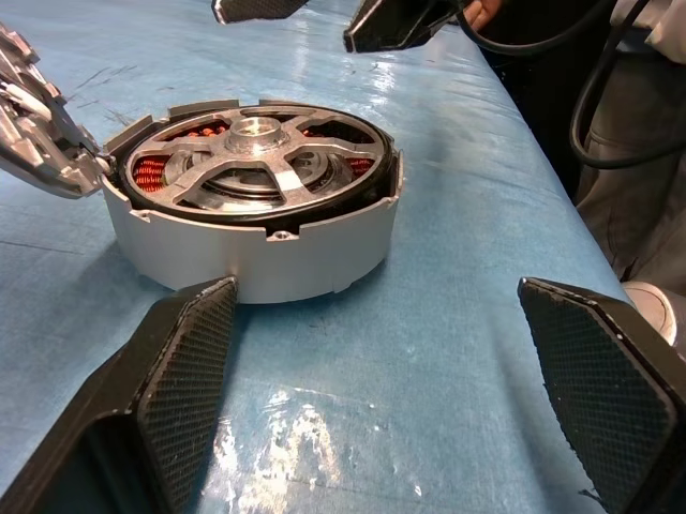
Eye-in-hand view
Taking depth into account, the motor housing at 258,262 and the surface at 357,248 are 0.027m apart.
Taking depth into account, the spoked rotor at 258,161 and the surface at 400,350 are 0.065m apart.
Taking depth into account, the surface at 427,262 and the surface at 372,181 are 0.041m apart.
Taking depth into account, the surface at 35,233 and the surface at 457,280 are 0.136m apart.
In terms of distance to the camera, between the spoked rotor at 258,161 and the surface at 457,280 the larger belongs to the surface at 457,280.
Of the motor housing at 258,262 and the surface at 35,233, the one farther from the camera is the surface at 35,233.
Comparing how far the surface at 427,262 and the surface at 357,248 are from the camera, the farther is the surface at 427,262.
